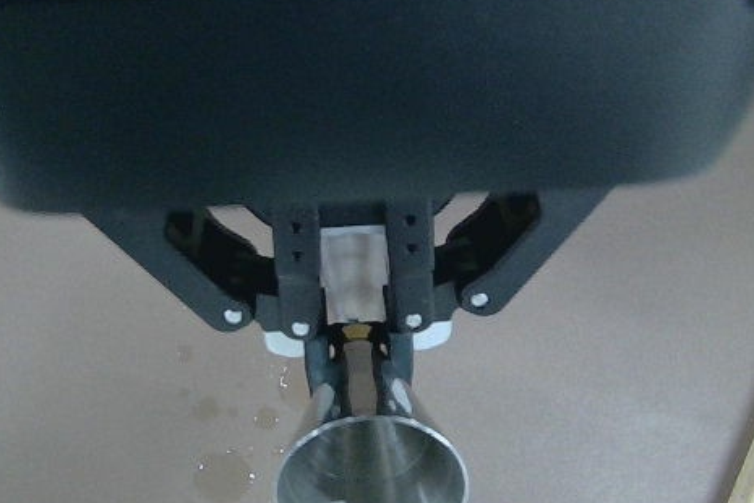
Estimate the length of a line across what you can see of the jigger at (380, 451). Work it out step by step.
Real span: about 4.4 cm
Opposite edges: (289, 451), (454, 451)
Span in the image = 454 - 289 = 165 px
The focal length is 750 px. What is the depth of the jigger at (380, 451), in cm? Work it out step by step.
Depth = focal length * real span / span in the image = 750 * 4.4 / 165 = 20.0 cm
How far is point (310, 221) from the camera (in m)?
0.192
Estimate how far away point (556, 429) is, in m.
0.398
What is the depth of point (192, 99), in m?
0.080
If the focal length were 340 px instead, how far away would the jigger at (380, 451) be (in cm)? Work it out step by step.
Depth = focal length * real span / span in the image = 340 * 4.4 / 165 = 9.1 cm
